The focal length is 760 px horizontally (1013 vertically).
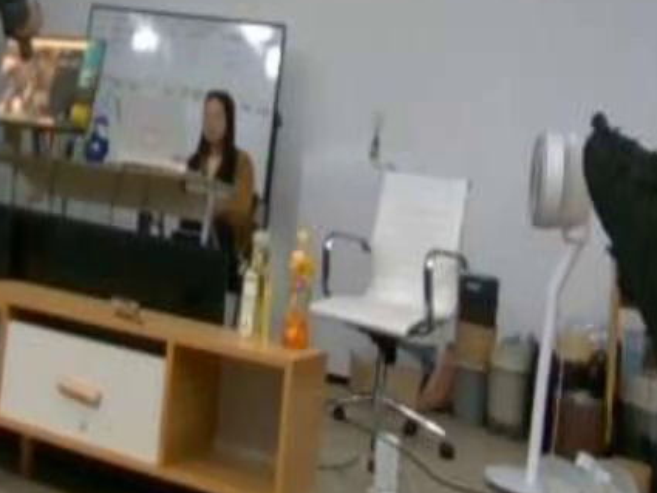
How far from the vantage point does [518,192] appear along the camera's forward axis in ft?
14.15

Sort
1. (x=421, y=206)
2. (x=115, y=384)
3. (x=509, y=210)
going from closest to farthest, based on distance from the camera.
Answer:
(x=115, y=384)
(x=421, y=206)
(x=509, y=210)

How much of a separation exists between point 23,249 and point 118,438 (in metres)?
0.64

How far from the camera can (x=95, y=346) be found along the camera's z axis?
172.4 centimetres

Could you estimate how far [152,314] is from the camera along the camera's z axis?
1845mm

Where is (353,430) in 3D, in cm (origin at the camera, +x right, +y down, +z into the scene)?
(9.5, 56.1, 320.3)

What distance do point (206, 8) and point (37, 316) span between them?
3381 mm

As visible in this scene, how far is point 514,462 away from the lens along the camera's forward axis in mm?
3249

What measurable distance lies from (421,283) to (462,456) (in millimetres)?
549

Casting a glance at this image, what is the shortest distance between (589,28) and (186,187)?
96.38 inches

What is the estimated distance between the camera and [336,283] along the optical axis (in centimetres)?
356.4

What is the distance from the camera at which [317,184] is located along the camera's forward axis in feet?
15.28

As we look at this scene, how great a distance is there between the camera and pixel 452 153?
4.43m

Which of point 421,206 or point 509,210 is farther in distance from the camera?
point 509,210

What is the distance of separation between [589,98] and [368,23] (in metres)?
1.29

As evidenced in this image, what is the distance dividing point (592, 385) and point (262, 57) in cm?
235.8

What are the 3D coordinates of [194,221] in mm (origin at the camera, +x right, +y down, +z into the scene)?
(-589, -88, 3257)

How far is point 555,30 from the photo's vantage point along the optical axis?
4.33 metres

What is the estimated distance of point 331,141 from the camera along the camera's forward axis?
4650 millimetres

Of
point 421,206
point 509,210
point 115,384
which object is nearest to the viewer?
point 115,384

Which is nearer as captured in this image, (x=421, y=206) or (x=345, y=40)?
(x=421, y=206)

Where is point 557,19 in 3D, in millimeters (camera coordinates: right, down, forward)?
(1271, -970, 4339)
